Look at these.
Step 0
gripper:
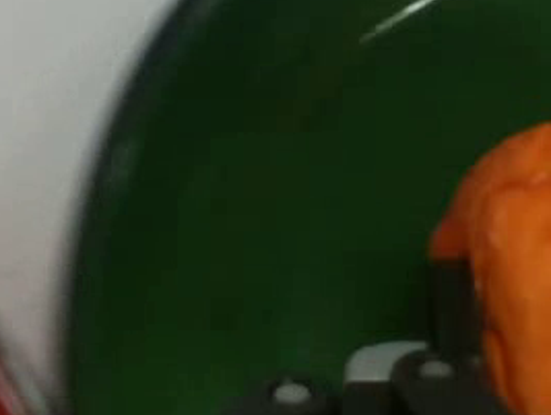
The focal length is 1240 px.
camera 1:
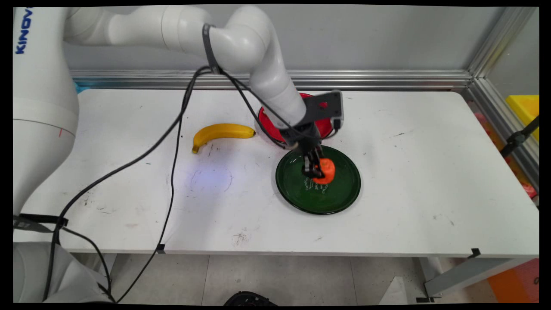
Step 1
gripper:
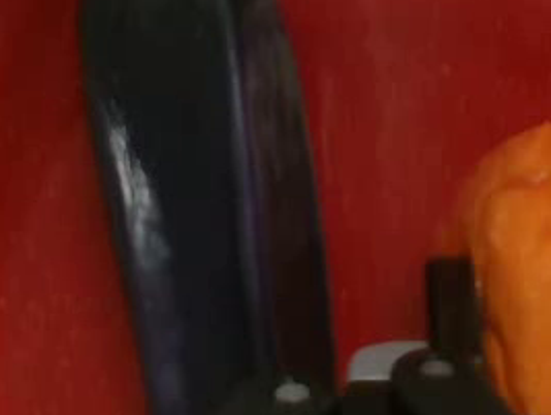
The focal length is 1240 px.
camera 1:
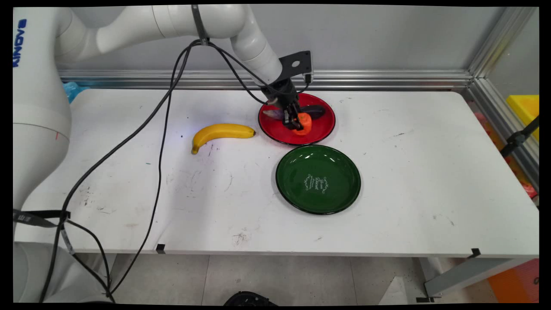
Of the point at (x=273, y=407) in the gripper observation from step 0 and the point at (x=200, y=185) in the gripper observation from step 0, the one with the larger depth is the point at (x=200, y=185) in the gripper observation from step 0.
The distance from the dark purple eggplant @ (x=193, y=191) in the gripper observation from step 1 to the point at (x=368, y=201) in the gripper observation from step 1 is 4.7cm.
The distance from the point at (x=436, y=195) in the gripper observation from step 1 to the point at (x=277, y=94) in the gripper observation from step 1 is 4.3cm.
